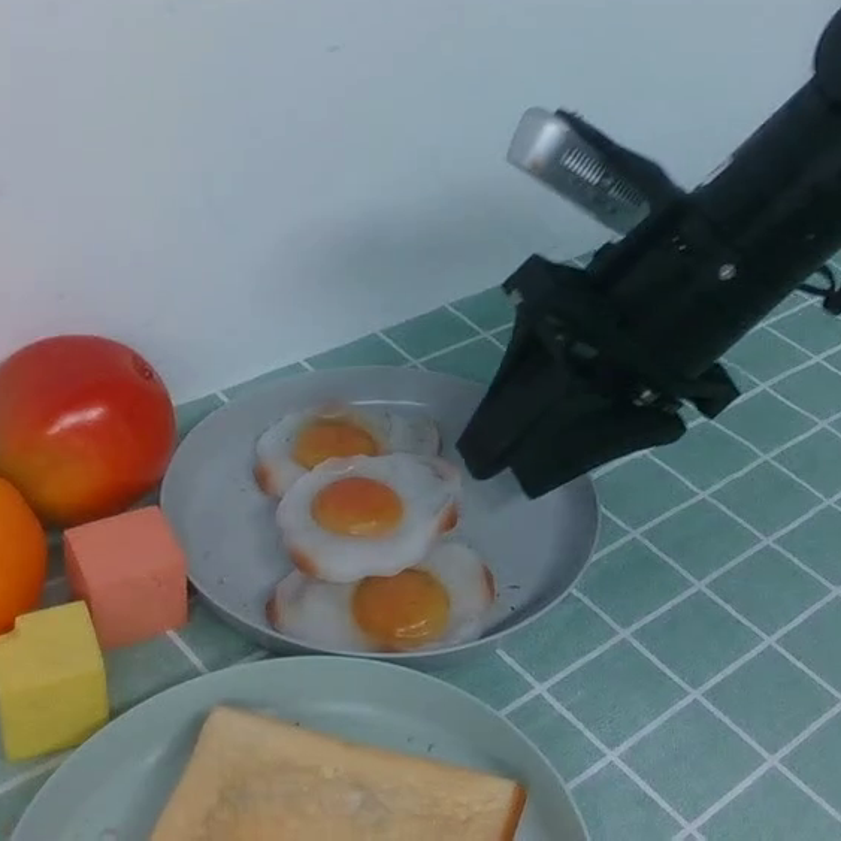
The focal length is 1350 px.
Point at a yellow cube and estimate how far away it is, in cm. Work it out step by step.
Pixel: (41, 659)
Opposite edges: (31, 612), (63, 747)
Size in the image = sqrt((63 - 31)^2 + (747 - 612)^2) = 139 px
Real size: about 4.8 cm
Depth = focal length * real size / size in the image = 1350 * 4.8 / 139 = 46.6 cm
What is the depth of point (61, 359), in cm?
54.8
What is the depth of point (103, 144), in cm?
55.5
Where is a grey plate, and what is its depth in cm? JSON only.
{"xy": [360, 701], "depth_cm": 50.9}
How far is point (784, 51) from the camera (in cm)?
89.1
